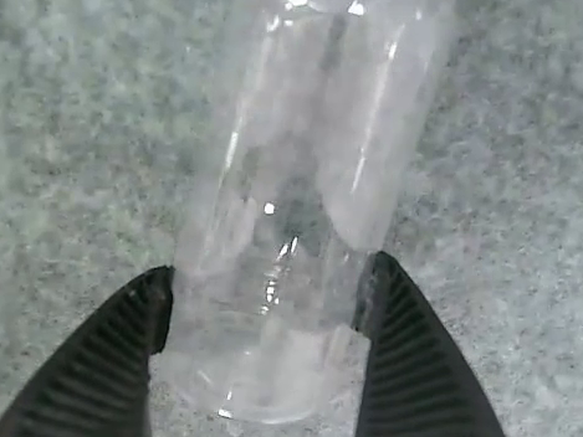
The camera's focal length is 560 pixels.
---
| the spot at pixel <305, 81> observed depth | 12cm |
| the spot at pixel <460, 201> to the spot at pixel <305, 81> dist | 5cm |
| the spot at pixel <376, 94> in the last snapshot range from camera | 12cm |
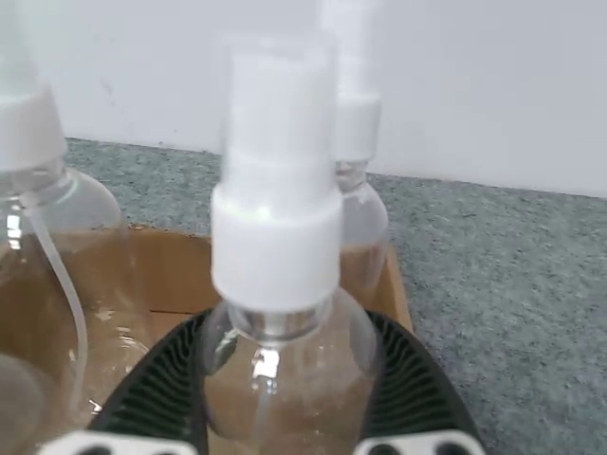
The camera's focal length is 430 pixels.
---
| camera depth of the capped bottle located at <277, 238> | 7cm |
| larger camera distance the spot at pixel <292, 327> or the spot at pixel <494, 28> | The spot at pixel <494, 28> |
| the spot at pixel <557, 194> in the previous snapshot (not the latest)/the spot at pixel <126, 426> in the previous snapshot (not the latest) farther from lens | The spot at pixel <557, 194> in the previous snapshot (not the latest) |
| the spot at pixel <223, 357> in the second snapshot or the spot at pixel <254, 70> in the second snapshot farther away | The spot at pixel <223, 357> in the second snapshot |
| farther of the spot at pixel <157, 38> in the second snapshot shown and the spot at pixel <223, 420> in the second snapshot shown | The spot at pixel <157, 38> in the second snapshot shown |
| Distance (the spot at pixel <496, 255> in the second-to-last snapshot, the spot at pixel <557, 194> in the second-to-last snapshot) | 2cm |
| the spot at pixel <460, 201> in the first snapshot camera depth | 14cm |
